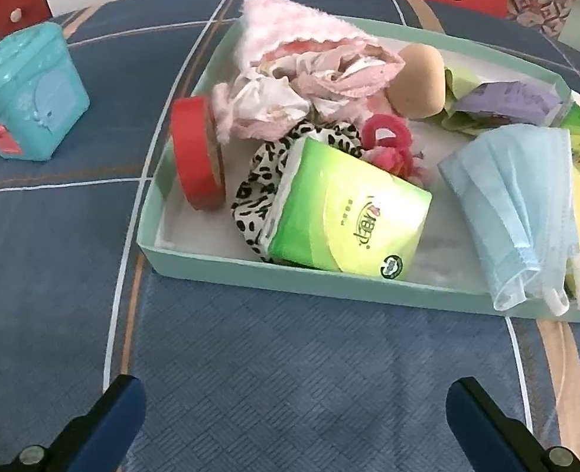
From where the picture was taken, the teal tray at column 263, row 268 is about 6in away.
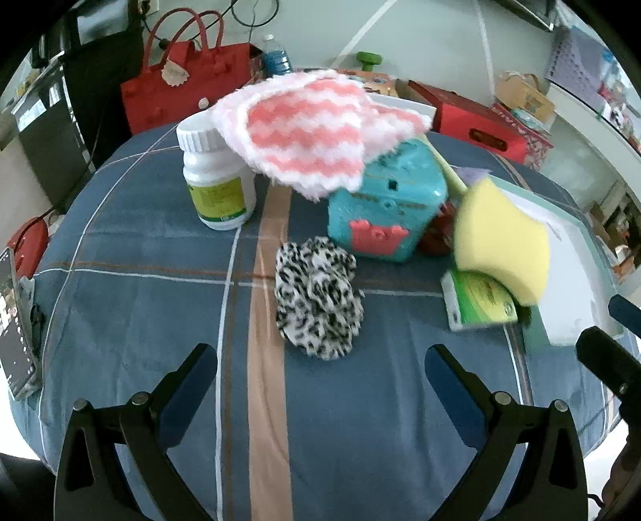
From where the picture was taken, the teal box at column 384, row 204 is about 6in away.
